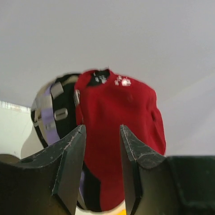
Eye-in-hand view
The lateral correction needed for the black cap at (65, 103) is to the left.
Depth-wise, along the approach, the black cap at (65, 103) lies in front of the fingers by 0.08 meters.
